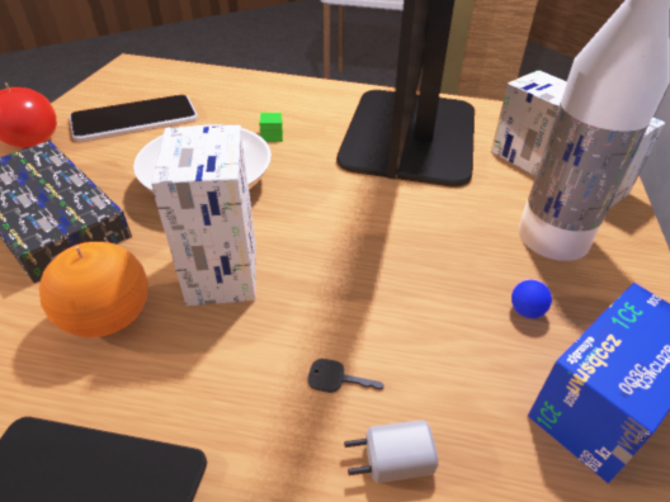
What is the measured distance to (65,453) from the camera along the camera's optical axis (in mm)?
350

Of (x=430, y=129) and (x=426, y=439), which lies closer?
(x=426, y=439)

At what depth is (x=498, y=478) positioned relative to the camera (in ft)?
1.12

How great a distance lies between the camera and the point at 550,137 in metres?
0.45

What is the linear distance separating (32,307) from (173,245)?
154mm

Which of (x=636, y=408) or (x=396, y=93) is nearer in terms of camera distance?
(x=636, y=408)

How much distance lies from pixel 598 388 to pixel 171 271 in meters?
0.37

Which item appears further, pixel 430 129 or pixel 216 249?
pixel 430 129

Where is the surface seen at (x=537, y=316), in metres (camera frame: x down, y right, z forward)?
(0.057, 0.177, 0.429)

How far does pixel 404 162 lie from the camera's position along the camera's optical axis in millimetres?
609

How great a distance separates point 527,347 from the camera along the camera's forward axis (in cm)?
42.1

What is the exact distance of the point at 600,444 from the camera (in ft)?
1.07

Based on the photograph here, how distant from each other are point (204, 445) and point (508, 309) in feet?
0.92

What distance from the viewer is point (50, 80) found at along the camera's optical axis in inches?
91.23

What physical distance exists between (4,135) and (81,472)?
441 mm

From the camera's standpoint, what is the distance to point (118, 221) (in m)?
0.50

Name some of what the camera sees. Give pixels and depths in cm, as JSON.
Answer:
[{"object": "box", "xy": [207, 212], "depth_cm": 38.4}, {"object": "key", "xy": [335, 377], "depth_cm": 39.7}, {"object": "plug", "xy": [397, 451], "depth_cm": 33.3}, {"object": "phone", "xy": [131, 117], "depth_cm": 68.3}]

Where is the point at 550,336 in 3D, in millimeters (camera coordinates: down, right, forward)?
(75, 189, 430)
